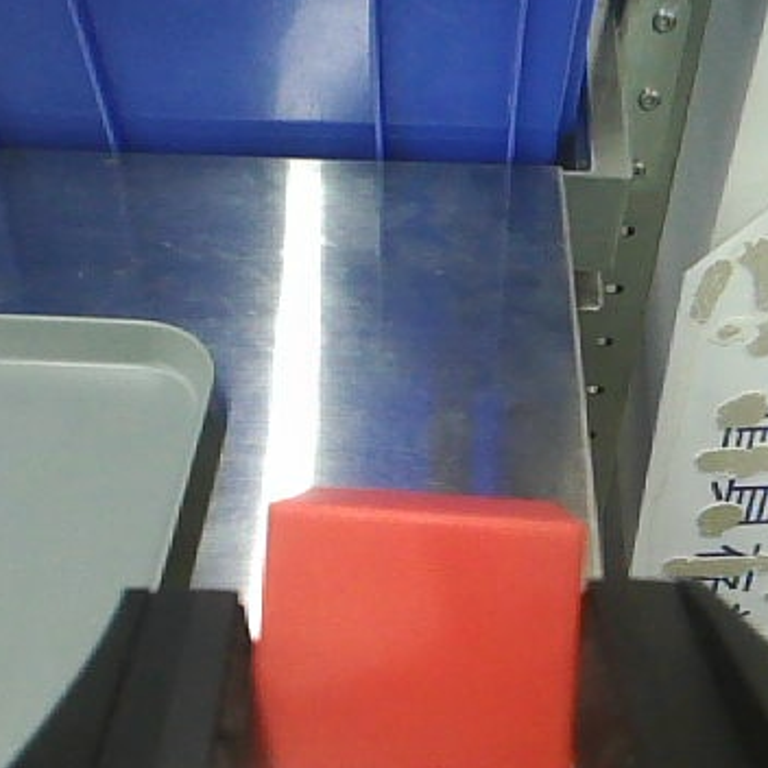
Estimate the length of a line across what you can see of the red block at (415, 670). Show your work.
True size: about 3.3 cm
Endpoints: (253, 660), (577, 680)
Size in the image = sqrt((577 - 253)^2 + (680 - 660)^2) = 325 px
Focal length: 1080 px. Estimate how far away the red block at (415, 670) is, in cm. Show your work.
Distance from the camera = focal length * true size / size in the image = 1080 * 3.3 / 325 = 11.0 cm
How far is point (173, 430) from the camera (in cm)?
39.7
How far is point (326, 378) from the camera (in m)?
0.428
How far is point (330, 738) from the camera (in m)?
0.109
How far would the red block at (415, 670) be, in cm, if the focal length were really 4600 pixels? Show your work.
Distance from the camera = focal length * true size / size in the image = 4600 * 3.3 / 325 = 46.7 cm
